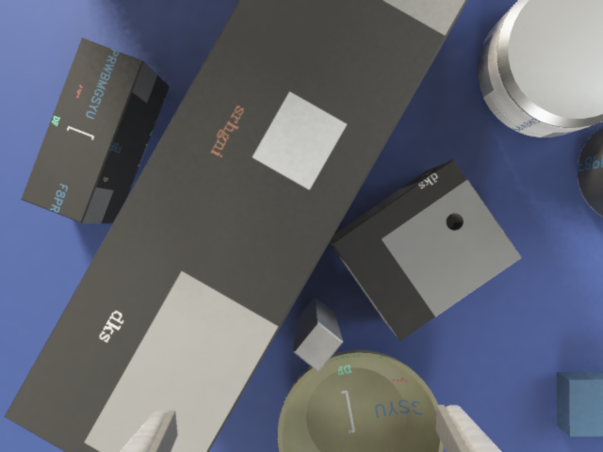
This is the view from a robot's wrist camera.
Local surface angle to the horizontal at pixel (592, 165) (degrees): 90°
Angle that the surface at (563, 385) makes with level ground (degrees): 90°
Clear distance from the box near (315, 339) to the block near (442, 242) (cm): 2.3 centimetres
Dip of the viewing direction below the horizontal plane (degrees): 89°
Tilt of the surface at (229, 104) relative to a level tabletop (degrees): 0°
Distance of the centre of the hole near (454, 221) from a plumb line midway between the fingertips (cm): 9.4 centimetres
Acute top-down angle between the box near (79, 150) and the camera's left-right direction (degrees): 69°
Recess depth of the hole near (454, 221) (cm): 1.4 centimetres
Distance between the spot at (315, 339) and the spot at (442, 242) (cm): 8.3 centimetres
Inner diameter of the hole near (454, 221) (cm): 0.9 centimetres
